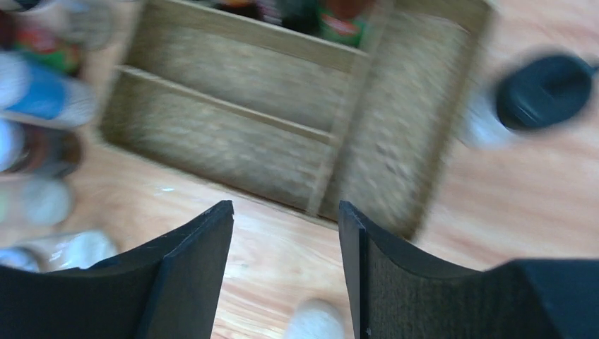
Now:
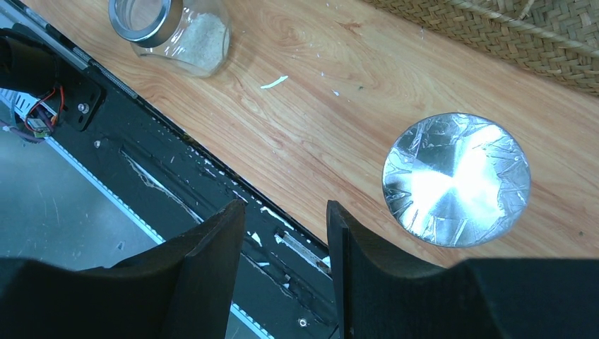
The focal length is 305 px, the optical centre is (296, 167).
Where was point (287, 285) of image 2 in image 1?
out of view
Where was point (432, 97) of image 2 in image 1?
[304, 260]
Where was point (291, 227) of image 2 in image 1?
out of view
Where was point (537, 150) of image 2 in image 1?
hidden
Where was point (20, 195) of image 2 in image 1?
out of view
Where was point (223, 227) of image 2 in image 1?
on the gripper
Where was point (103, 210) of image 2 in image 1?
out of view
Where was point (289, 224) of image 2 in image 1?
out of view
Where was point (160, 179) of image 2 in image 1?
out of view
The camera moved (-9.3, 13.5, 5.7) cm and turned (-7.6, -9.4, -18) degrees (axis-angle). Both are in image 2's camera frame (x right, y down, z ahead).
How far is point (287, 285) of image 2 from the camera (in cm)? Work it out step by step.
Match in image 1: out of view, so can't triangulate
Depth by eye ≈ 33.6 cm
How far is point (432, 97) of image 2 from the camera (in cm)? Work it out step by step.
Match in image 1: (304, 260)
Lens distortion: small
Corrected for the turn = (304, 260) rotated by (7.6, 9.4, 18) degrees = (330, 224)
Disparity in y = 224 - 97 = 127 px
Pixels from centre = 224 - 167 = 57 px
Depth = (focal length × move down - pixels from centre × move ahead) / disparity = (305 × 13.5 - 57 × 5.7) / 127 = (4117.5 - 324.9) / 127 = 3792.6 / 127 = 29.9 cm
